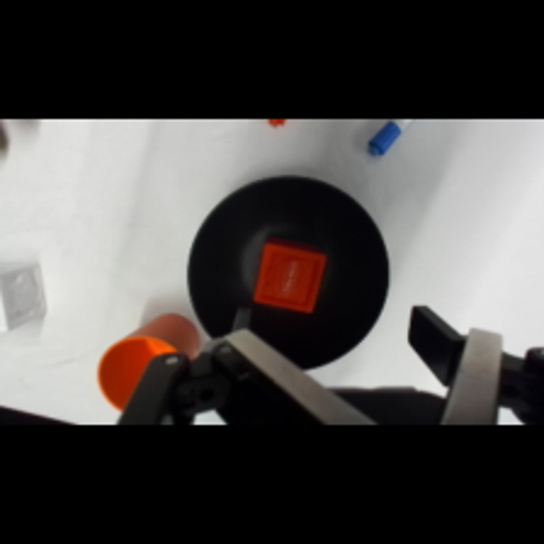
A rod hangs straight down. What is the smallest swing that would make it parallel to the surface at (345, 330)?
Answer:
24°
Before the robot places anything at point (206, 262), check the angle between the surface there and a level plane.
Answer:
63°
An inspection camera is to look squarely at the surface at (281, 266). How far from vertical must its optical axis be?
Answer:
3°
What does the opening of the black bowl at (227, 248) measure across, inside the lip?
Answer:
16.4 centimetres
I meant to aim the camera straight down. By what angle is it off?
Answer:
12°
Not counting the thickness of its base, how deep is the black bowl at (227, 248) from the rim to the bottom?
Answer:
5.6 centimetres
